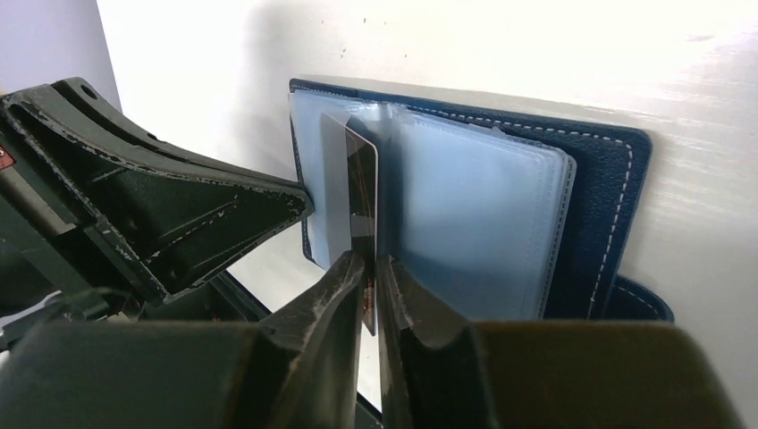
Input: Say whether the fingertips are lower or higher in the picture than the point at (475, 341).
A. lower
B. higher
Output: B
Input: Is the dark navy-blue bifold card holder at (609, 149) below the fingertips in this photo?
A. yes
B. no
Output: B
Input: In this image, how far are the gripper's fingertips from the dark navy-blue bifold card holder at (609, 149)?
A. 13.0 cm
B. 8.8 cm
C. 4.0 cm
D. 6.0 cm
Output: B
